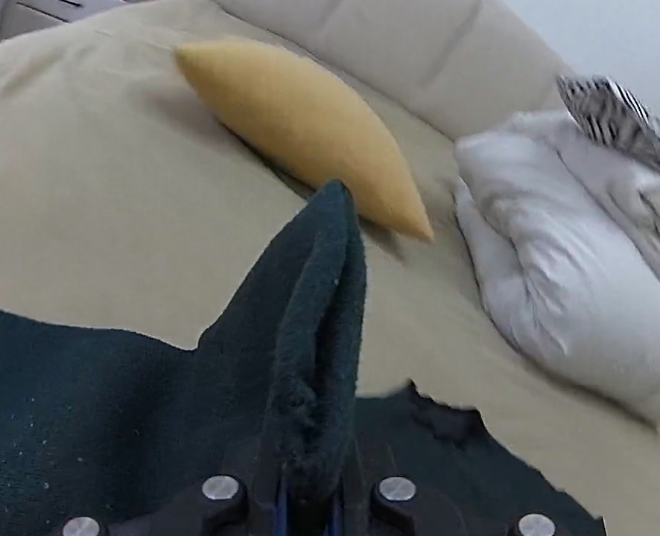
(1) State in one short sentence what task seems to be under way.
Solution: The gripper seems to be picking up or moving a dark cloth.
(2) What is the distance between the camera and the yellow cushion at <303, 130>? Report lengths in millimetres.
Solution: 504
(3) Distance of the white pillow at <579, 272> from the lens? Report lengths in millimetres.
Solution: 519
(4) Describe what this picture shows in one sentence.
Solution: A gripper holds a pinched-up fold of dark green cloth over a beige padded surface, with a yellow cushion, a puffy white bundle and a black-and-white striped item behind it.
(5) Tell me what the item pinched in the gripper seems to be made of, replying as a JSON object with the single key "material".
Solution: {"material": "fabric"}
